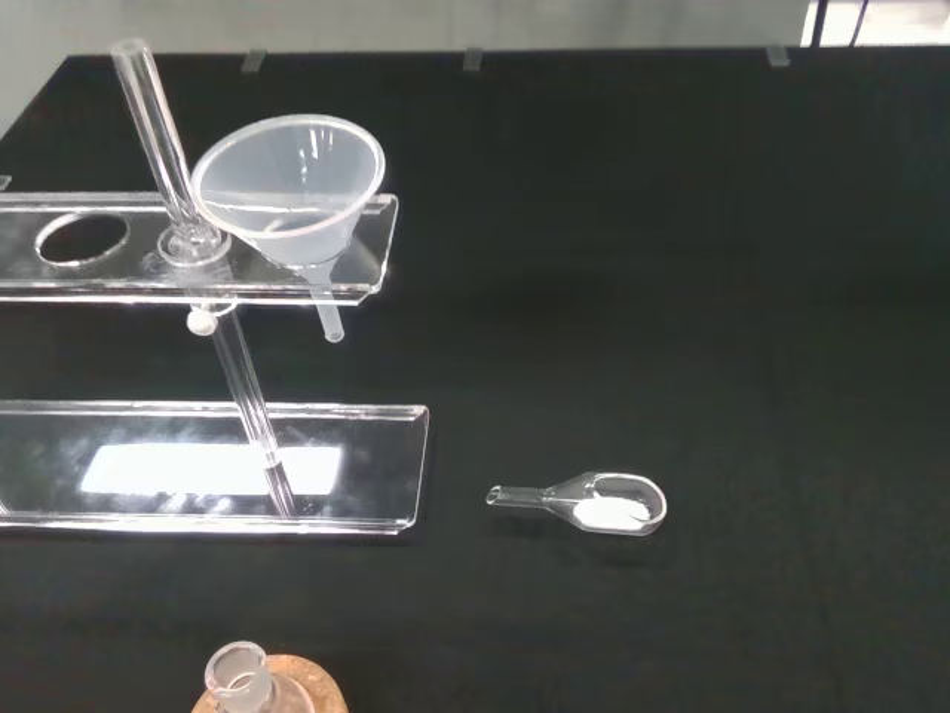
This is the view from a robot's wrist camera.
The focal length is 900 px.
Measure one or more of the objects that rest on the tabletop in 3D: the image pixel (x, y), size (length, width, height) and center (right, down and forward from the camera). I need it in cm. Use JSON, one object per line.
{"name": "clear glass scoop", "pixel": [601, 502], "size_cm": [10.6, 3.0, 2.2], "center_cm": [6.0, 8.8, 54.2]}

